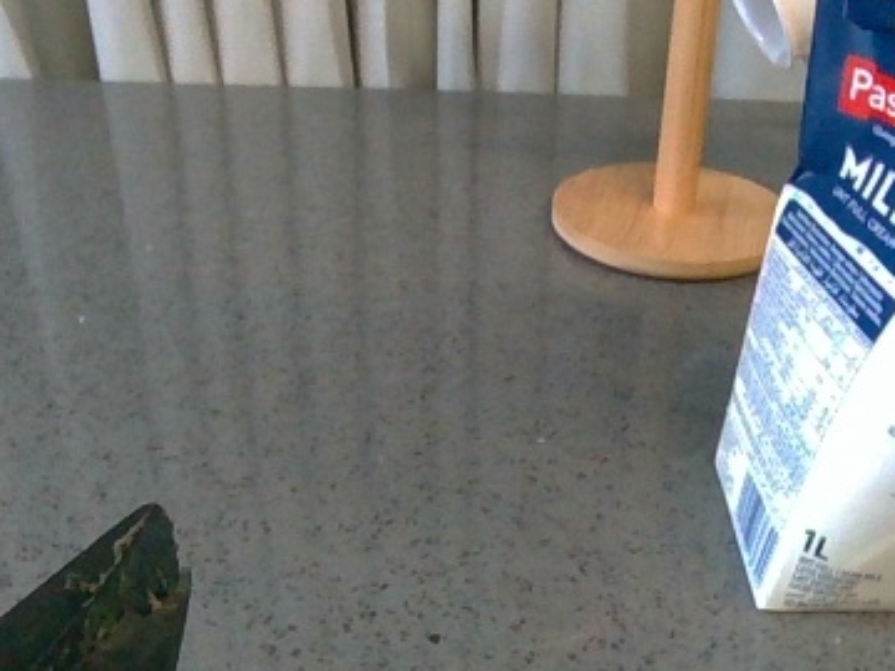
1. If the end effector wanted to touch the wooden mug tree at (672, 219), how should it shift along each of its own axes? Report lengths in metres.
right 0.087; down 0.147; forward 0.390
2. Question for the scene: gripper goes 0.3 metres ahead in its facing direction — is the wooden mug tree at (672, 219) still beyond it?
Yes.
